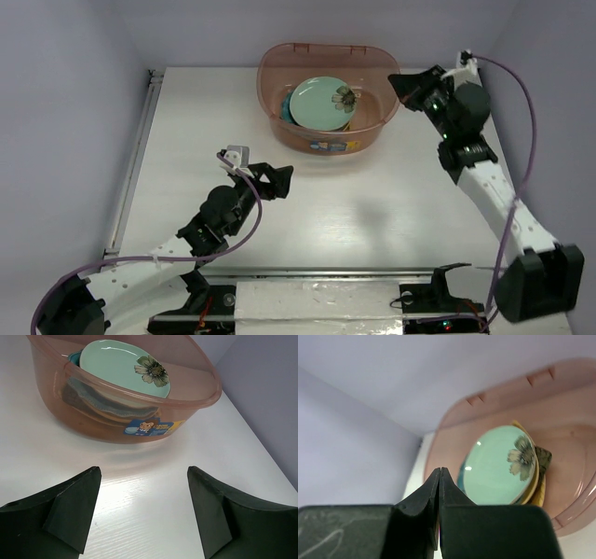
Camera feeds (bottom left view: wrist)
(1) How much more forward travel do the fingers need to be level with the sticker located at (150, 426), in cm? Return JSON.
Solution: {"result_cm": 17.5}
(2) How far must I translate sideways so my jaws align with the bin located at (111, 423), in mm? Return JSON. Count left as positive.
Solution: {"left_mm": 62}
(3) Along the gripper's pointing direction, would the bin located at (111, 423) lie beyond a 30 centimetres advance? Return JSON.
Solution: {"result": false}
